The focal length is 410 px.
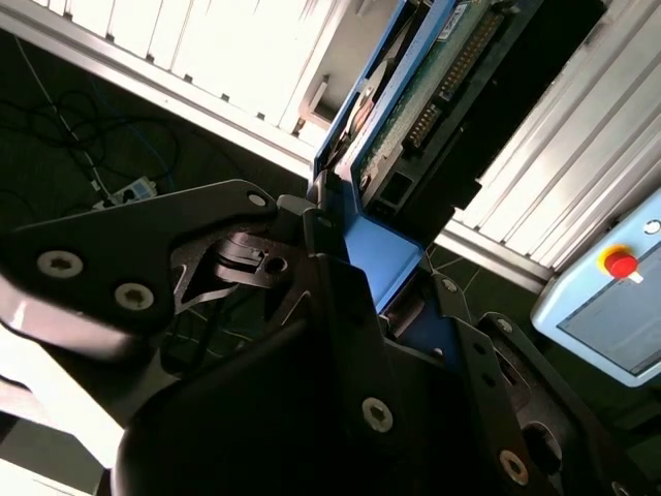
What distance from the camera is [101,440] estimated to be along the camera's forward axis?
0.210ft

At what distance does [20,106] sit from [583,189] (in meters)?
1.493

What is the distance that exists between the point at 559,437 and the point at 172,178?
1387 mm

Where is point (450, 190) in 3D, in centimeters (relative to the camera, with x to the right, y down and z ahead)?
(3.7, -1.7, 12.5)

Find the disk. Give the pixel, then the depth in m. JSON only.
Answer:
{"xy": [418, 109], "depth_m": 0.126}

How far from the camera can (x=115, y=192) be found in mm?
1360

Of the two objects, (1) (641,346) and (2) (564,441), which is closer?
(2) (564,441)

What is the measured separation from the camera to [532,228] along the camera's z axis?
0.486m

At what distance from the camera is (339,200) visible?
0.480 ft

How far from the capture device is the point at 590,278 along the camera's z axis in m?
0.476

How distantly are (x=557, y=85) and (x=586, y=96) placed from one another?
3.4cm

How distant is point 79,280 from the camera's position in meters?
0.066

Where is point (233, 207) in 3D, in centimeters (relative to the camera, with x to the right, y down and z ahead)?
(-2.4, -1.0, 10.3)

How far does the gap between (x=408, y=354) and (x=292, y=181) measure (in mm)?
1268

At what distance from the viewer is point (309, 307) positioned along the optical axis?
90 millimetres

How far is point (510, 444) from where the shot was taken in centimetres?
7.6

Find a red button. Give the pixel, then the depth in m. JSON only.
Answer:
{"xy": [620, 264], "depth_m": 0.446}

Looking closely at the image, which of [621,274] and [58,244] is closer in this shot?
[58,244]

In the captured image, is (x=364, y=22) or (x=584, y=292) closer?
(x=364, y=22)
